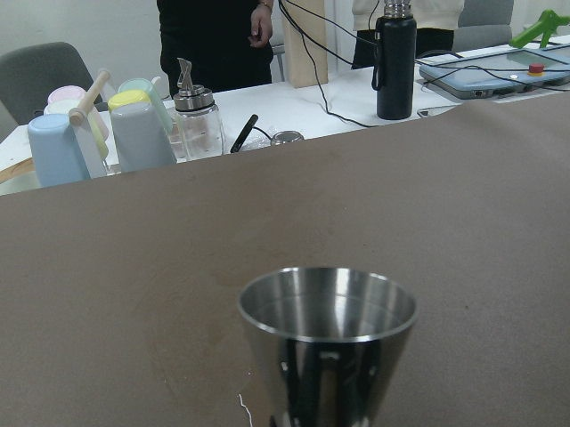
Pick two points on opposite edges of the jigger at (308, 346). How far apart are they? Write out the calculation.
Real size: about 5.8 cm
Edge pixels: (250, 346), (403, 346)
Apparent size = 403 - 250 = 153 px
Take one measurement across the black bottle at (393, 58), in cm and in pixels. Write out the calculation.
Real size: about 7.3 cm
Edge pixels: (375, 58), (414, 60)
Apparent size = sqrt((414 - 375)^2 + (60 - 58)^2) = 39 px
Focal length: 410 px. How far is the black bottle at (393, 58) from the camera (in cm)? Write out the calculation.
Depth = focal length * real size / apparent size = 410 * 7.3 / 39 = 76.7 cm
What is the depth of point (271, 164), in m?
0.479
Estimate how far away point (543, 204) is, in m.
0.356
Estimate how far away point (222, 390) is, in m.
0.235
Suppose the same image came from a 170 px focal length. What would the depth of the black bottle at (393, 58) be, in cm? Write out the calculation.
Depth = focal length * real size / apparent size = 170 * 7.3 / 39 = 31.8 cm
